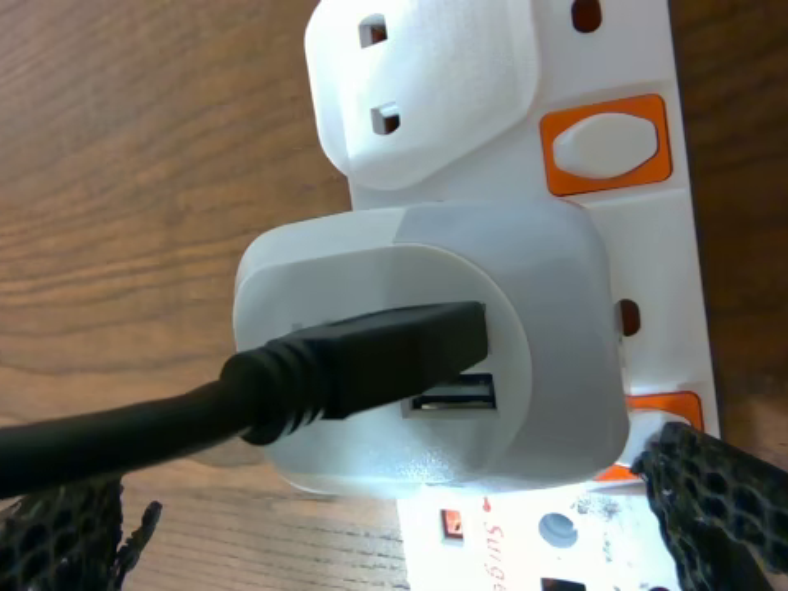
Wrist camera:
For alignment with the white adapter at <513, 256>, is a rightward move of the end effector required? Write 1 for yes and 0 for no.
1

